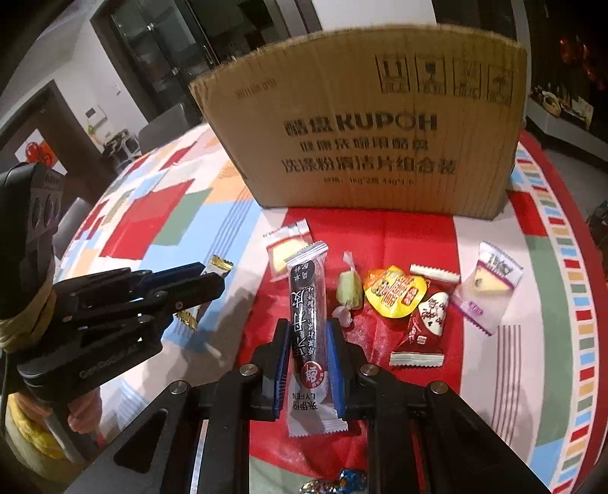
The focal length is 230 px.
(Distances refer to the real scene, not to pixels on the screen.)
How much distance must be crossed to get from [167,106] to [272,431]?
2.196 meters

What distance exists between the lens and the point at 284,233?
0.687 ft

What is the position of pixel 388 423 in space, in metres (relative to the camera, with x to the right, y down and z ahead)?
(0.023, 0.045, 0.052)

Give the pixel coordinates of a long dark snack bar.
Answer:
(308, 289)

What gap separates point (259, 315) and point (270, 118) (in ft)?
0.482

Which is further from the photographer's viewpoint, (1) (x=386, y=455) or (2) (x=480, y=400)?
(2) (x=480, y=400)

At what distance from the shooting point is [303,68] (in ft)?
0.335

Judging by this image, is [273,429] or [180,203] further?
[180,203]

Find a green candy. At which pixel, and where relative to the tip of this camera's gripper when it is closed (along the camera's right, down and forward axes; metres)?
[350,293], offset (0.026, -0.017, 0.016)

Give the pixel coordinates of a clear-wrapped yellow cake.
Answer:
(285, 251)

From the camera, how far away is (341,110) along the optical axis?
123 millimetres

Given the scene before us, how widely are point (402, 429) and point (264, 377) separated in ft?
0.164

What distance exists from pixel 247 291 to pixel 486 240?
0.206 metres

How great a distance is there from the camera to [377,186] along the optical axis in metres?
0.172

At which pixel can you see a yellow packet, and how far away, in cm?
(395, 293), 13.4 cm

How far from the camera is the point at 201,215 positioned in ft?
0.927

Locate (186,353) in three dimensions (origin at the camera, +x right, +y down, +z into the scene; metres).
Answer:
(-0.107, 0.080, 0.175)

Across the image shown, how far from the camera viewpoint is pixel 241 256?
0.217 meters

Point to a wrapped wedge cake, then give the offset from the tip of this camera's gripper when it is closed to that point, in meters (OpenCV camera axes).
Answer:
[490, 281], offset (0.124, -0.023, -0.005)

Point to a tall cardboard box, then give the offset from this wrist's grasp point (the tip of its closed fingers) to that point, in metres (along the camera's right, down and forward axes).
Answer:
[380,133], offset (0.046, -0.119, 0.001)

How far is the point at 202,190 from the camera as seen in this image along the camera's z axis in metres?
0.326

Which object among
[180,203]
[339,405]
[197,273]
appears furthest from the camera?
[180,203]

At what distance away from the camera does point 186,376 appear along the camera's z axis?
16.3 centimetres
